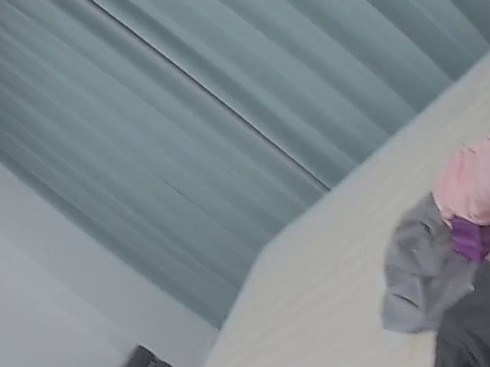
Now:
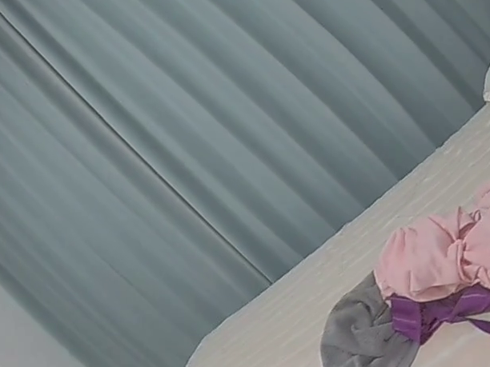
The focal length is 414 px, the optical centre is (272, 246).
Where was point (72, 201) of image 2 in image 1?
[121, 125]
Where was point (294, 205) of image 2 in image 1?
[344, 110]
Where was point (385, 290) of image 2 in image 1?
[445, 212]
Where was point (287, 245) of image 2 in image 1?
[341, 149]
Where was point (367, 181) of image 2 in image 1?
[419, 83]
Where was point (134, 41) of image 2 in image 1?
out of view
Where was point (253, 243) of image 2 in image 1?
[306, 149]
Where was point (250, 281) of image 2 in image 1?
[305, 188]
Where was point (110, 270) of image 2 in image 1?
[167, 189]
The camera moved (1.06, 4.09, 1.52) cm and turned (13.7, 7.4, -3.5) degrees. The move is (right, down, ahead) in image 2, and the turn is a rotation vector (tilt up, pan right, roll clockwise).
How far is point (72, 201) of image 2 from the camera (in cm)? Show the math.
Same point in image 1: (121, 125)
Lens distortion: too large to triangulate
Estimated depth ≈ 214.8 cm
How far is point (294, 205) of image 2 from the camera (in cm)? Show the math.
Same point in image 1: (344, 110)
Lens distortion: too large to triangulate
Estimated depth ≈ 181.8 cm
